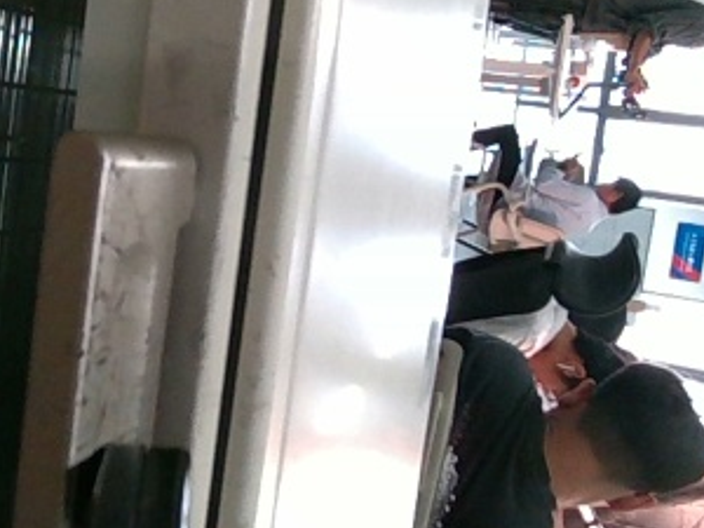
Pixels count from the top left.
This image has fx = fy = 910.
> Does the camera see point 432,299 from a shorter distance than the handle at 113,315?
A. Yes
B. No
B.
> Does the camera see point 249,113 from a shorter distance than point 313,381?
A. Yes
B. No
A.
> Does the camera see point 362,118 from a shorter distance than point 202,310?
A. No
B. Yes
A.
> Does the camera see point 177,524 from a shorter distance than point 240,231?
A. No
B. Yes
B.
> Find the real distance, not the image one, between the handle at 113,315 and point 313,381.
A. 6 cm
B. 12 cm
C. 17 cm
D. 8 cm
A.
